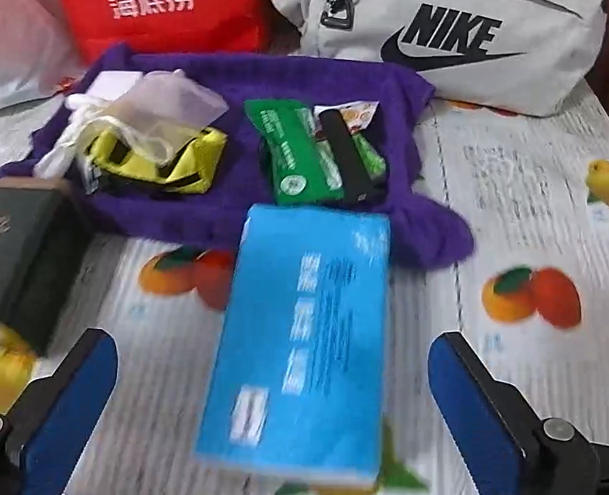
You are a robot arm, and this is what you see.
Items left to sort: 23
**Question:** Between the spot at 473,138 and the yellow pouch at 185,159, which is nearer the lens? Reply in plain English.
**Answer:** The yellow pouch at 185,159 sits closer.

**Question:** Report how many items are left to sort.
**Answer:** There are 23 items left to sort.

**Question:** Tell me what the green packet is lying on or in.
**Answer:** The green packet is lying in the purple cloth-covered area, next to a slim black object.

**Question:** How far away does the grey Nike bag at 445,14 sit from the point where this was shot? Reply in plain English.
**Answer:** Around 14.0 inches.

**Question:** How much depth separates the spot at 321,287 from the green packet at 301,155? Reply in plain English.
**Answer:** That's about 3.6 inches.

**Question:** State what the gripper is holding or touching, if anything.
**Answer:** The gripper isn't holding anything; its jaws are open on either side of the view.

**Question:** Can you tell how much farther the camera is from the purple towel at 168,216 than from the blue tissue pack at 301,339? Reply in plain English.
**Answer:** I'd say 3.3 inches.

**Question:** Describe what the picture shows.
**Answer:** A blue box with white writing lies between open gripper jaws on a fruit-patterned tablecloth, with a purple cloth holding small packets and a yellow item behind it, a dark box to the left, and red and Nike bags at the back.

